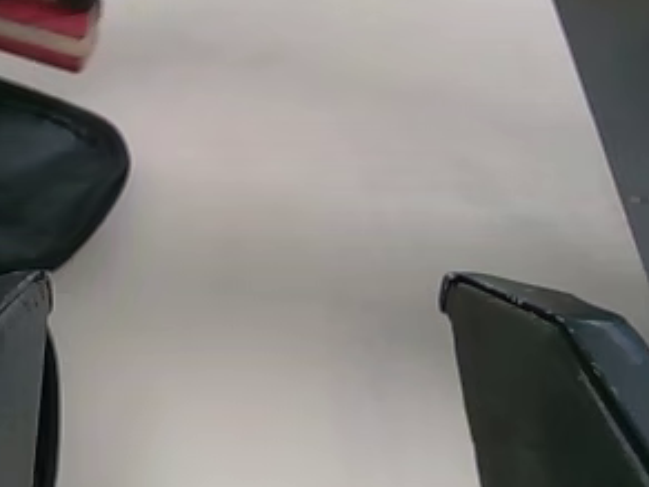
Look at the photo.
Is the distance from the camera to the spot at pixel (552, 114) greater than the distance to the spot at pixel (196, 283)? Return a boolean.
True
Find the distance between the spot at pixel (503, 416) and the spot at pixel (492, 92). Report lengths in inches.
About 13.3 inches
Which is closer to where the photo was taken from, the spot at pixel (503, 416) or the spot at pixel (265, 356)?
The spot at pixel (503, 416)
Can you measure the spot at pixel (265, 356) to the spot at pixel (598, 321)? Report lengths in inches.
About 7.3 inches
